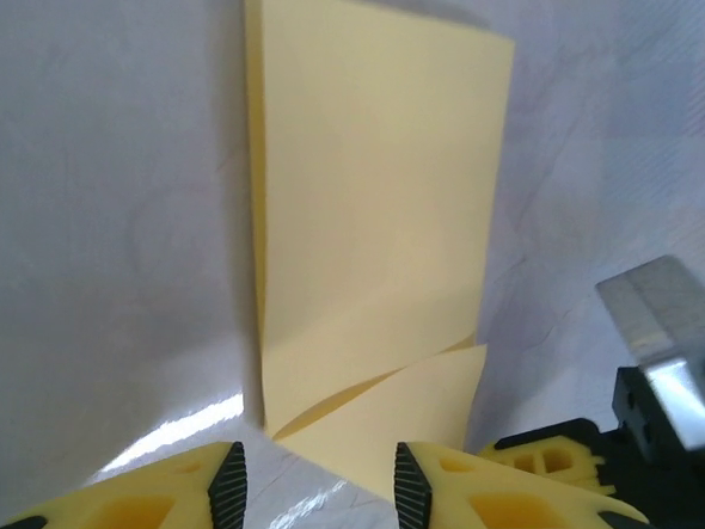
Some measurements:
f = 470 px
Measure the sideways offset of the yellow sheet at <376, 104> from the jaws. right: 15 mm
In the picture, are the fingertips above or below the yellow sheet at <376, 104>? below
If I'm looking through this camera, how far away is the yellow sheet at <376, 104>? 122 mm
